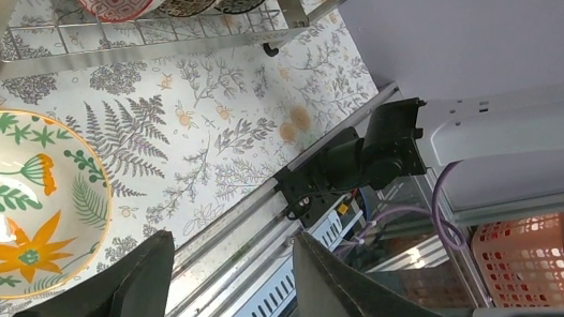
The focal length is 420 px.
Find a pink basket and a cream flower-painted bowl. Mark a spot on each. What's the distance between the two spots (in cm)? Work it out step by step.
Pink basket: pixel (529, 257), depth ≈ 74.3 cm
Cream flower-painted bowl: pixel (6, 204), depth ≈ 30.1 cm
Offset across the image ≈ 69.9 cm
Depth offset = 74.3 - 30.1 = 44.2 cm
Total distance = √(offset across the image² + depth offset²) = √(69.9² + 44.2²) = 82.7 cm
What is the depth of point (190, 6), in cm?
38.9
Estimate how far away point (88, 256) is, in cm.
28.6
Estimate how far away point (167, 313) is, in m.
0.384
